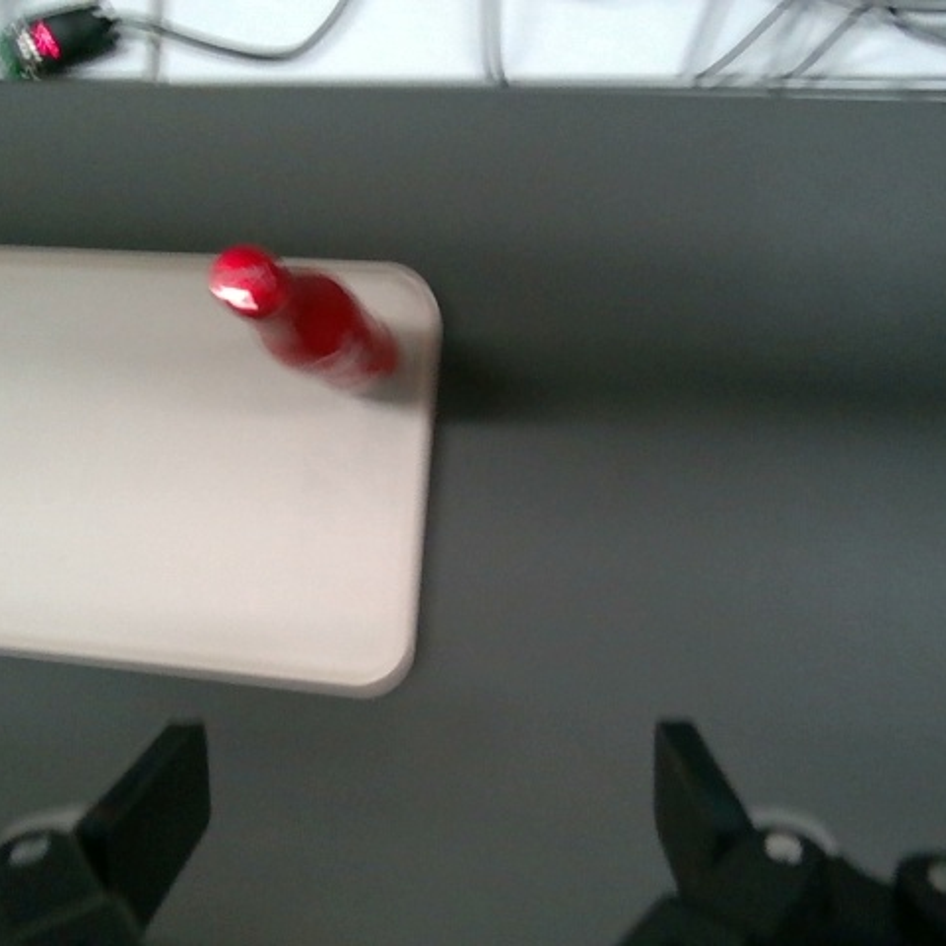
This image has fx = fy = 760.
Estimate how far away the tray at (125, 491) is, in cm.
50.9
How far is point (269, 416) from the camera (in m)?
0.499
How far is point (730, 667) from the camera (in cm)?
46.9
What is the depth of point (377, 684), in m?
0.486
